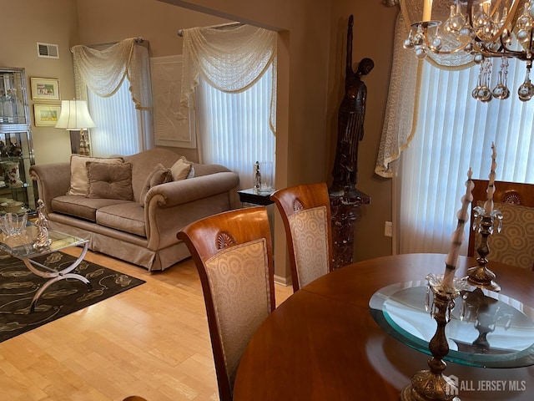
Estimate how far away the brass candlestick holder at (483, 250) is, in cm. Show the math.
Edges: (494, 210), (484, 288)
Actual size: about 29.5 cm
Apparent size = sqrt((494 - 484)^2 + (288 - 210)^2) = 79 px
Focal length: about 400 px
Distance = focal length * actual size / apparent size = 400 * 29.5 / 79 = 149.4 cm
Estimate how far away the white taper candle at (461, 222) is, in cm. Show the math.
Edges: (472, 170), (445, 290)
Actual size: about 24.5 cm
Apparent size = sqrt((472 - 445)^2 + (290 - 170)^2) = 123 px
Distance = focal length * actual size / apparent size = 400 * 24.5 / 123 = 79.7 cm
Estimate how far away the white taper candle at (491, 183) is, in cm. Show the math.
Edges: (495, 144), (487, 215)
Actual size: about 26.7 cm
Apparent size = sqrt((495 - 487)^2 + (215 - 144)^2) = 71 px
Distance = focal length * actual size / apparent size = 400 * 26.7 / 71 = 150.4 cm
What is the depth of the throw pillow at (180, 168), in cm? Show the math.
Edges: (182, 156), (182, 180)
Actual size: about 22.8 cm
Apparent size = 180 - 156 = 24 px
Distance = focal length * actual size / apparent size = 400 * 22.8 / 24 = 380.0 cm
